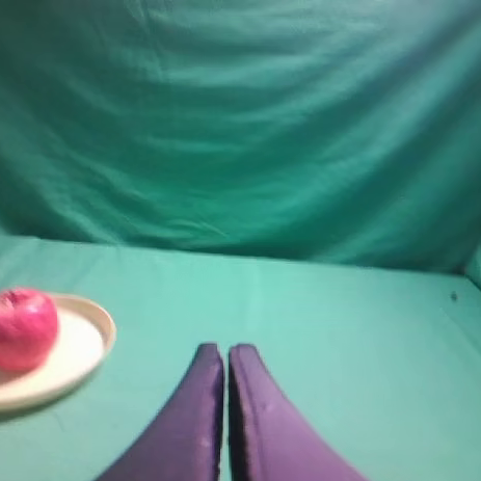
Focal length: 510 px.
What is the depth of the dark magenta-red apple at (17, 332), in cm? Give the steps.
Real size ≈ 8.1 cm
Opposite edges: (17, 289), (17, 373)
Apparent size = 373 - 289 = 84 px
Depth = focal length · real size / apparent size = 510 · 8.1 / 84 = 49.2 cm
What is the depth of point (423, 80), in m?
0.663
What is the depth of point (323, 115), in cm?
69.9
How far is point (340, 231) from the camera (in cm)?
76.1
